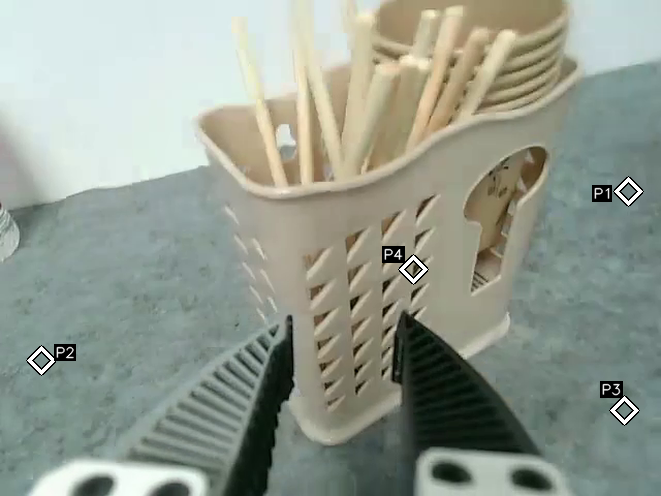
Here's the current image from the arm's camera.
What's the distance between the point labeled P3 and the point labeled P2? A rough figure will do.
12 inches

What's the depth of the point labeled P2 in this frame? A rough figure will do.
11 inches

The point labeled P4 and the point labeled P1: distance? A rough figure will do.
8 inches

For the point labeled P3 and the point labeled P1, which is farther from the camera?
The point labeled P1

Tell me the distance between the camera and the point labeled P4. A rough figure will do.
8 inches

